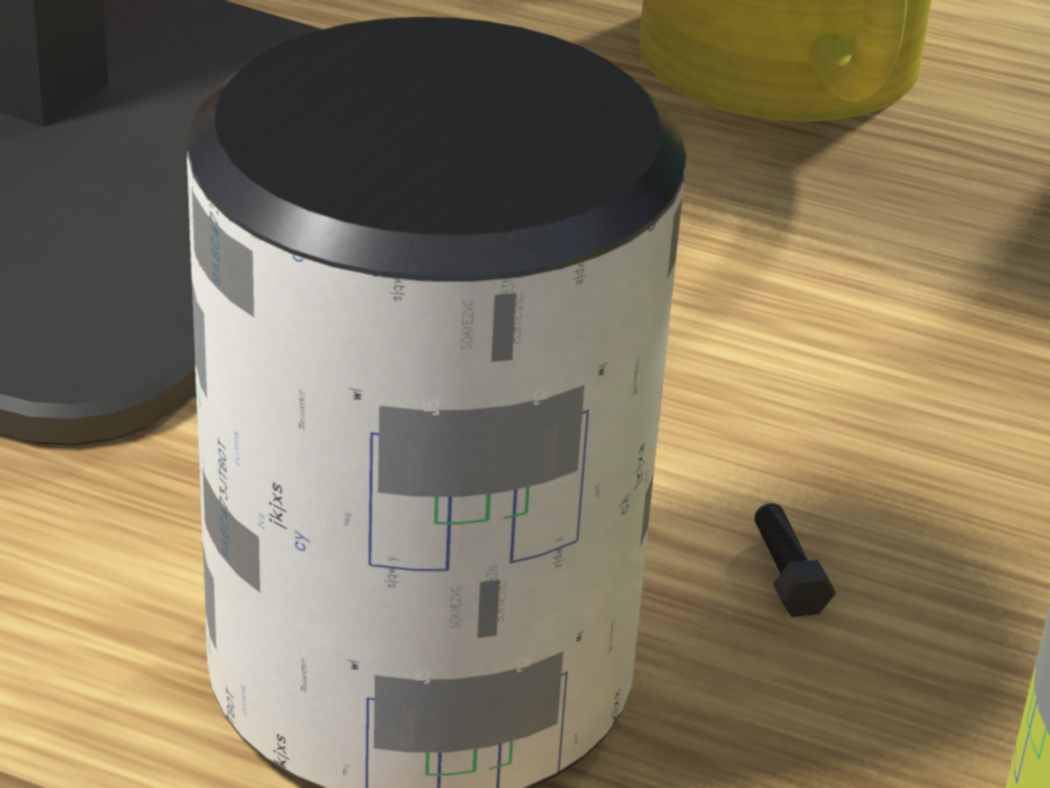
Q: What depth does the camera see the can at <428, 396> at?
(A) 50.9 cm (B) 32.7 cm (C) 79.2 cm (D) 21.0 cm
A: B
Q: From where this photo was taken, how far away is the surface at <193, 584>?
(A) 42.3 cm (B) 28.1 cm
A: A
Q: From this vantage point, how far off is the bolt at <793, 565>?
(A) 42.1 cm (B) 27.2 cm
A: A
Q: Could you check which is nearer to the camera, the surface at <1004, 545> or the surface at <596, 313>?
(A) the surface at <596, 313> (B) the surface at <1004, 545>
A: A
